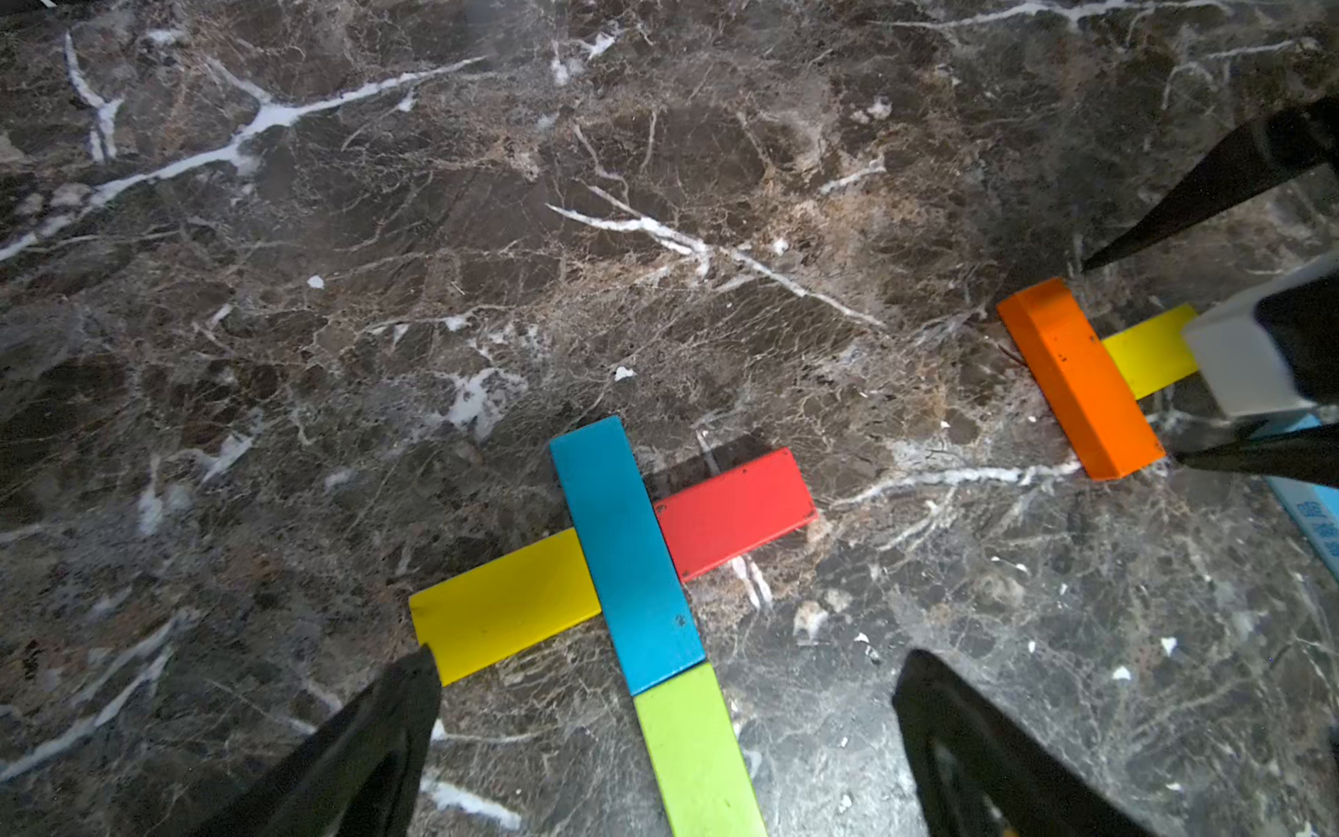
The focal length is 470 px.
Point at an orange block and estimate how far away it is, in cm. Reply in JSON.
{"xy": [1076, 373], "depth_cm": 21.7}
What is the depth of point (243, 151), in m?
0.213
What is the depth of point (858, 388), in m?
0.218
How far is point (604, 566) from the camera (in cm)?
17.0
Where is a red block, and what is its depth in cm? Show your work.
Pixel: (750, 503)
Edges: (667, 543), (804, 483)
Size in the image = √((804 - 667)² + (543 - 483)²) = 150 px
True size ≈ 5.9 cm
Distance = focal length × true size / size in the image = 470 × 5.9 / 150 = 18.5 cm
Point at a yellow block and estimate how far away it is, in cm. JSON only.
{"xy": [504, 605], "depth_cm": 16.4}
